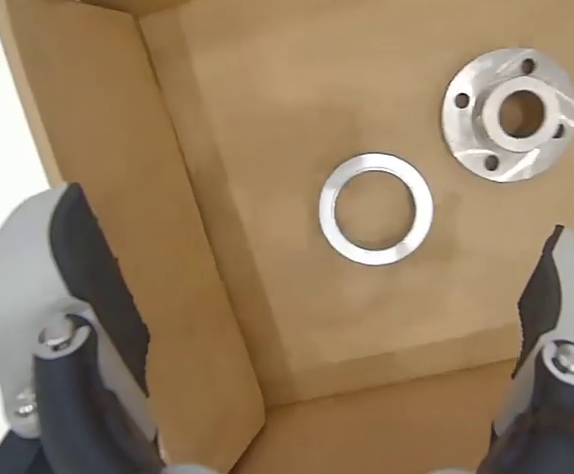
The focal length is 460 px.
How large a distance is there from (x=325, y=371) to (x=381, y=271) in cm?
5.8

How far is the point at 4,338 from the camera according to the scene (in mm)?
94

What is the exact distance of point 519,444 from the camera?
0.233 ft

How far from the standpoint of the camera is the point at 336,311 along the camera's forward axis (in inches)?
8.77

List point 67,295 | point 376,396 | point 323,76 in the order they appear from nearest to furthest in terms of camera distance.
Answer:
point 67,295, point 323,76, point 376,396

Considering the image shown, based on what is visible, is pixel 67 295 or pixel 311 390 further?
pixel 311 390

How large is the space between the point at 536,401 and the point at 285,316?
0.517 feet

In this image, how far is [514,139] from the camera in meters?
0.172

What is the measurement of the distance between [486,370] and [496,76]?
13.4cm

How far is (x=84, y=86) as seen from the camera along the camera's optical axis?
0.174m

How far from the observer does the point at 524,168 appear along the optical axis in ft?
0.614

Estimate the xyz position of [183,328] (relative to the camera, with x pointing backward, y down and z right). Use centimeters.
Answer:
(-19.7, 3.8, -4.3)

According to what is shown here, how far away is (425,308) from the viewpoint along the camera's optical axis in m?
0.216

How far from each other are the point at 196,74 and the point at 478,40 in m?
0.126

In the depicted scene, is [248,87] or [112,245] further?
[248,87]

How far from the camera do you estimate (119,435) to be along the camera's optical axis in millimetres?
76

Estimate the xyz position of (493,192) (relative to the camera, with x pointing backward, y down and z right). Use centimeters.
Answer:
(-19.9, -2.0, 9.3)

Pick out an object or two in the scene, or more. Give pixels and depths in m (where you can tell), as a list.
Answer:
- flat ring (375, 252)
- flanged hub (478, 149): 0.189 m
